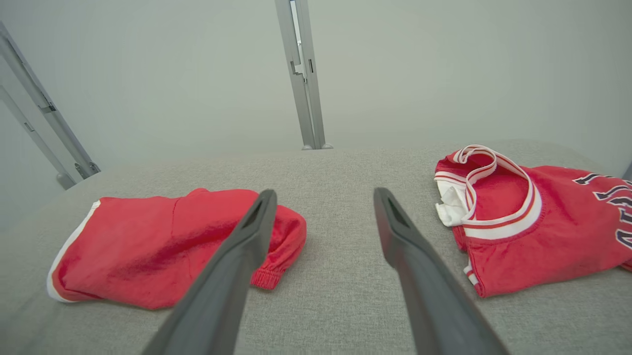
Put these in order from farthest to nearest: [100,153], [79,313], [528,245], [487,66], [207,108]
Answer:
1. [100,153]
2. [207,108]
3. [487,66]
4. [79,313]
5. [528,245]

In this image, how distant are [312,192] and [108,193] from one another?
417 mm

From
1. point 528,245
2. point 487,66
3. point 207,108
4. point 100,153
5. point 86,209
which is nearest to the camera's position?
point 528,245

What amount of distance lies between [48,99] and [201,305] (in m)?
1.374

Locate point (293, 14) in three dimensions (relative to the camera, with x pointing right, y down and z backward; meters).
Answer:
(-0.061, -0.425, -0.628)

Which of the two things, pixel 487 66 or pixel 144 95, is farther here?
pixel 144 95

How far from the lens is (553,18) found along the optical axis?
0.539 metres

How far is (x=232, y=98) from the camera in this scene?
2.570 feet

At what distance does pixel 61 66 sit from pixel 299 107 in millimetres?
873

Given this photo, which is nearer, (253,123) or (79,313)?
(79,313)

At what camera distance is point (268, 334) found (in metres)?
0.211

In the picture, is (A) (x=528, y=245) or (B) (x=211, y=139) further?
(B) (x=211, y=139)

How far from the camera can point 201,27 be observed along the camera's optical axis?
26.70 inches

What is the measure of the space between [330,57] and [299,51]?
87mm

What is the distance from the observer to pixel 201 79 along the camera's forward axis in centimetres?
76.5

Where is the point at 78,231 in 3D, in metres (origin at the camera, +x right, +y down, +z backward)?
(-0.341, 0.080, -0.335)

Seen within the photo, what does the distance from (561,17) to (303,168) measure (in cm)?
70.3

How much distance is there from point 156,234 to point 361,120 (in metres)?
0.630

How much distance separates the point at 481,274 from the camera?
20.7cm

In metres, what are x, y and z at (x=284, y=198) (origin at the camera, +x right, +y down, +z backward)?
(-0.047, 0.033, -0.360)

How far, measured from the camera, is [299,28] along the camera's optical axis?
64.3cm

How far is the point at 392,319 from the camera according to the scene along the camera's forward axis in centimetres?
20.6

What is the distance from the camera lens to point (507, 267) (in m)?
0.207
